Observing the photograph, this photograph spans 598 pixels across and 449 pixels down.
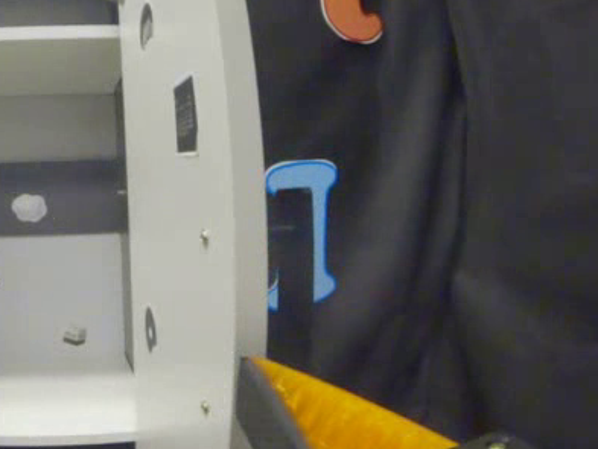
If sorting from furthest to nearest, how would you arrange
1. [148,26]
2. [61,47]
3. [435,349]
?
1. [435,349]
2. [61,47]
3. [148,26]

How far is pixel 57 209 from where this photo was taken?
0.647 metres

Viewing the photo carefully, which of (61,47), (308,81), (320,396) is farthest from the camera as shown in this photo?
(308,81)

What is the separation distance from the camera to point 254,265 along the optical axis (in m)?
0.199

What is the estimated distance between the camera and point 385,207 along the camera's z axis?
103.1cm

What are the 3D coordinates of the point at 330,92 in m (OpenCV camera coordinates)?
(0.075, -0.291, 0.950)

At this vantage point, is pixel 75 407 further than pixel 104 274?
No

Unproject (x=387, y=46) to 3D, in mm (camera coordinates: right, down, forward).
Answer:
(222, -425, 1018)

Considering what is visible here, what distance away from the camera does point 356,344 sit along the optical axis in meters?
1.040

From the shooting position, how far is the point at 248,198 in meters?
0.196

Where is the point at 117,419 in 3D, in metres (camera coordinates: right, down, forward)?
(-0.183, 0.258, 0.491)

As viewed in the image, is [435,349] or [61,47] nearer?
[61,47]

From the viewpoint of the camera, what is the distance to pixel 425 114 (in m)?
1.056

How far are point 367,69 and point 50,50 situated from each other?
2.376 ft

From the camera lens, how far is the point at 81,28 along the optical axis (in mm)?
396

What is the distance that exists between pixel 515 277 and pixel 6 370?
0.995 m

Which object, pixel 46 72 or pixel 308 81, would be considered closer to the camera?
pixel 46 72

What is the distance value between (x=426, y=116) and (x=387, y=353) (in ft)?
1.934

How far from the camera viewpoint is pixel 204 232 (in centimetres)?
22.8

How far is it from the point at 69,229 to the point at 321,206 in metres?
0.485

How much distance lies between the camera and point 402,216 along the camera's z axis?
1.041m

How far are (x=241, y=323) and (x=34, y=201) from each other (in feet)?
1.855

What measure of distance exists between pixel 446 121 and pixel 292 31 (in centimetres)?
44.5
